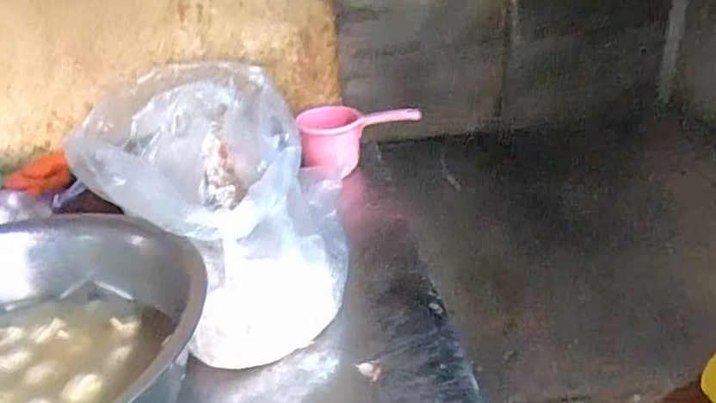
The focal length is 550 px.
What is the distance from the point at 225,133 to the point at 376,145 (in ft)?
1.409

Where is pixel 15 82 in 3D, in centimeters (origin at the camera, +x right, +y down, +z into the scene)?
(-70.8, -24.6, 113.2)

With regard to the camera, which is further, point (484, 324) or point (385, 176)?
point (385, 176)

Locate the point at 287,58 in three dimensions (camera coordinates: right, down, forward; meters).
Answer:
(-0.153, -0.310, 1.194)

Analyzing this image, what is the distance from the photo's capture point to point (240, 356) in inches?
26.95

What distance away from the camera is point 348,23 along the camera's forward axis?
109.82 inches

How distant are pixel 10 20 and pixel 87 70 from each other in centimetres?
15.7

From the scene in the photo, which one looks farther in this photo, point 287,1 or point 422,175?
point 422,175

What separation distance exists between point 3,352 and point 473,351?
1.874ft

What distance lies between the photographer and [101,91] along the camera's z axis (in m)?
1.181

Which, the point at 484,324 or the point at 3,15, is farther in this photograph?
the point at 3,15

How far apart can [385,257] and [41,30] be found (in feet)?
2.704

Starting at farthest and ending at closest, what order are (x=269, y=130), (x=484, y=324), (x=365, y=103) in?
(x=365, y=103) > (x=269, y=130) > (x=484, y=324)

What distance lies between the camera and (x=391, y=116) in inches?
44.30

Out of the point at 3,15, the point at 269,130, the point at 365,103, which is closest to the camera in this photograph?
the point at 269,130

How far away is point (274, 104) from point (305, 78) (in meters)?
0.326

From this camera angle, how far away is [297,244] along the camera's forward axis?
2.408ft

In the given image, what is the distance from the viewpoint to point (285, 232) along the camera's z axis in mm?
746

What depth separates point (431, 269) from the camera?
86.6 cm

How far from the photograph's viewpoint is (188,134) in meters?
0.833

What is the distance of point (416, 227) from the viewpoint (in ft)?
3.164

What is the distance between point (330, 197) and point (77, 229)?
41.5 cm

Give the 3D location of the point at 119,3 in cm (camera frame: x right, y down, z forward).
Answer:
(-46.8, -38.9, 107.5)
